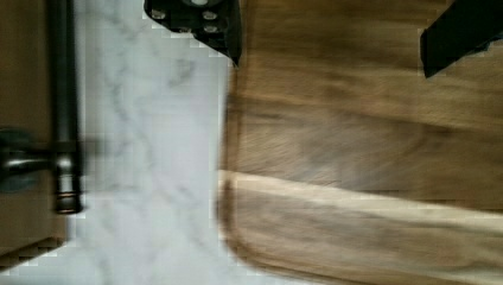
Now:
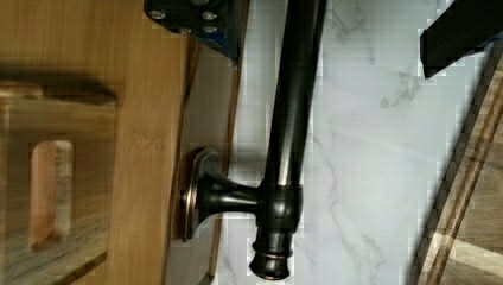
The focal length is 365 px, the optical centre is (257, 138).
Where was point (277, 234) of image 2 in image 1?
[65, 178]
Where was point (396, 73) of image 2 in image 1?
[175, 60]
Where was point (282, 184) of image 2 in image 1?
[63, 141]
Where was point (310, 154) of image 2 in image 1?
[127, 132]
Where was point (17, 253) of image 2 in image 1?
out of view
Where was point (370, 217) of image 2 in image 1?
[179, 171]
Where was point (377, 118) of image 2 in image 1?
[170, 94]
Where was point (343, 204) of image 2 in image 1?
[158, 165]
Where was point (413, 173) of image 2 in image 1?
[203, 131]
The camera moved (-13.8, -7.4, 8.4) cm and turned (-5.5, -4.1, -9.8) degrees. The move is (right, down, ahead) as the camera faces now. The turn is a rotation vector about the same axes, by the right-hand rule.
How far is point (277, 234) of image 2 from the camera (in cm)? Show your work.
Same point in image 1: (65, 178)
Lens distortion: small
With the camera's turn undone = (65, 178) rotated by (5.5, 4.1, 9.8) degrees = (96, 112)
Parallax in x = 96 − 277 = -181 px
Pixels from centre = 96 − 257 = -161 px
Depth = (focal length × move right − pixels from centre × move ahead) ÷ parallax = (365 × (-13.8) − (-161) × 8.4) ÷ (-181) = (-5037 − (-1352.4)) ÷ (-181) = -3684.6 ÷ (-181) = 20.4 cm
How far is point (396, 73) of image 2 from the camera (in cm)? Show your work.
Same point in image 1: (175, 60)
Lens distortion: small
With the camera's turn undone = (175, 60) rotated by (5.5, 4.1, 9.8) degrees = (218, 13)
Parallax in x = 218 − 396 = -178 px
Pixels from centre = 218 − 257 = -39 px
Depth = (focal length × move right − pixels from centre × move ahead) ÷ parallax = (365 × (-13.8) − (-39) × 8.4) ÷ (-178) = (-5037 − (-327.6)) ÷ (-178) = -4709.4 ÷ (-178) = 26.5 cm
